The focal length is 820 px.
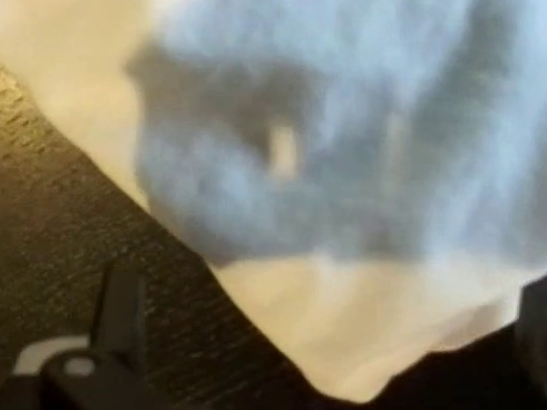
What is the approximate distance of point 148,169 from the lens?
165mm

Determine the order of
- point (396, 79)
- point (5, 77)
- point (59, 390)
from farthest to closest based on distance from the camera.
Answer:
point (5, 77) > point (396, 79) > point (59, 390)

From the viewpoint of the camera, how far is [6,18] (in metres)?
0.159

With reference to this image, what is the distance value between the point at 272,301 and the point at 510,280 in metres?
0.045

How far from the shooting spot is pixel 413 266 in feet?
0.510

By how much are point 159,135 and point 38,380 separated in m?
0.061

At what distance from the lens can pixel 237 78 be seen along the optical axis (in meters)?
0.152

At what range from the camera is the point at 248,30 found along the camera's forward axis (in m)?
0.148

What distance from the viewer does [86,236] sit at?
20.6 centimetres

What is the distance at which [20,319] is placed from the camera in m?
0.220

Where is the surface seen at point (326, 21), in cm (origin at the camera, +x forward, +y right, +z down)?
(14.7, 0.9, -3.3)

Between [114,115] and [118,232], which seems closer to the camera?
[114,115]

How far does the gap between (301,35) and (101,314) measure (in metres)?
0.061

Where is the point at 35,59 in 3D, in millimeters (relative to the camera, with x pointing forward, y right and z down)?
(163, -49, -30)

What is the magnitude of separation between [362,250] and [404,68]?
34 millimetres

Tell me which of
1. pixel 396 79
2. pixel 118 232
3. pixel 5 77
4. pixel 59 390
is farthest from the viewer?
pixel 118 232

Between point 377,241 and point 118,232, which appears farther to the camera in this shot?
point 118,232

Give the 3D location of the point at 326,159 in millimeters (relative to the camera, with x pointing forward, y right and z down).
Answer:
(155, 10, -8)

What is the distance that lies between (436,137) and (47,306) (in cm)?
11.9

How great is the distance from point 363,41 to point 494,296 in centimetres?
5.4

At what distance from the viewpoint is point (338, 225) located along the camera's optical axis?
15.7 cm

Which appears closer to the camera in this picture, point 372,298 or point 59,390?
point 59,390

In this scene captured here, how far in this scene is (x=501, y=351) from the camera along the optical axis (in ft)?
0.738
